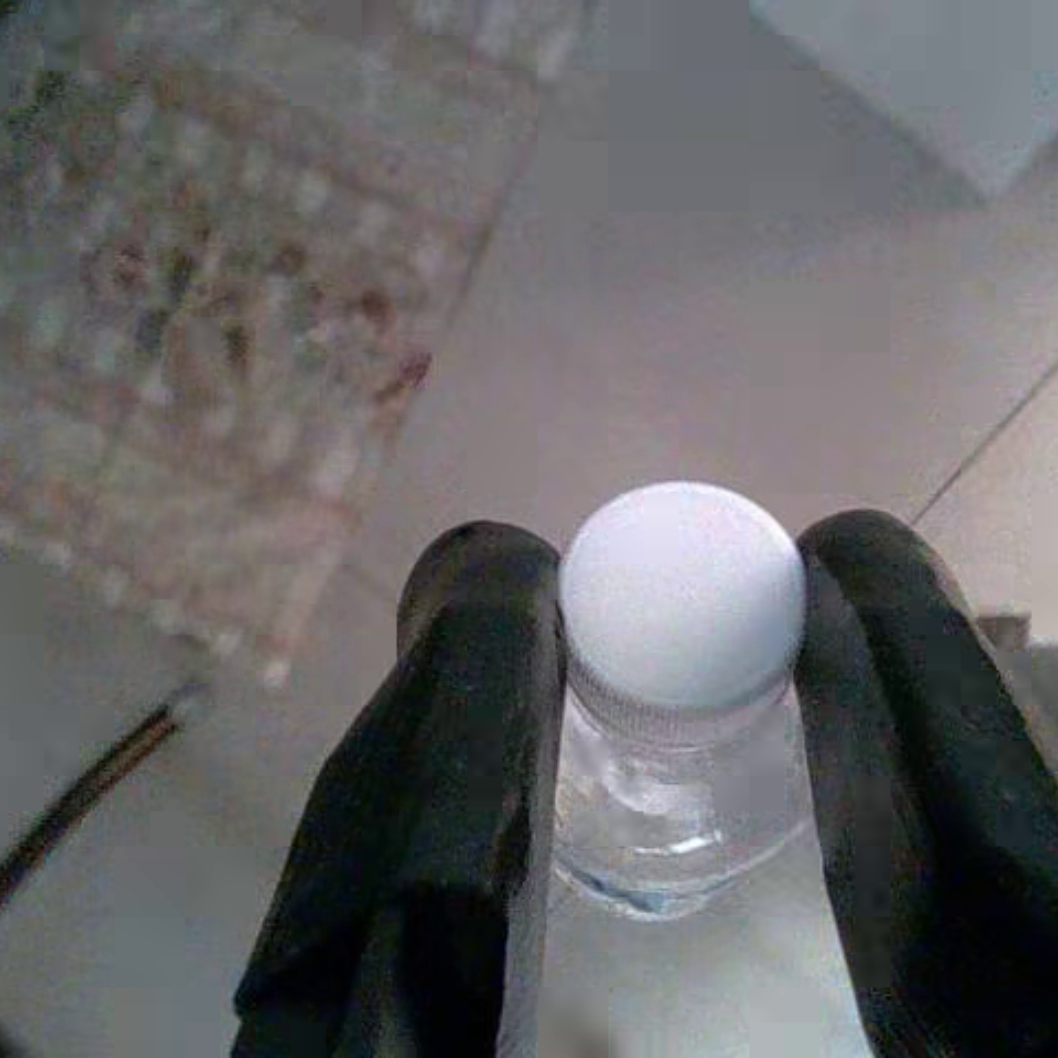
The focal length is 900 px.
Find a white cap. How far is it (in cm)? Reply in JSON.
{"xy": [679, 578], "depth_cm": 9.4}
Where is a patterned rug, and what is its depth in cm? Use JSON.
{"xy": [239, 197], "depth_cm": 67.3}
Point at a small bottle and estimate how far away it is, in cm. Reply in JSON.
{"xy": [684, 776], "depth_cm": 10.7}
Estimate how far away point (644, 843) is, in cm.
11.8
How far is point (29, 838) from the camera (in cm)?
61.0
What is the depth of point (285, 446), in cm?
67.9
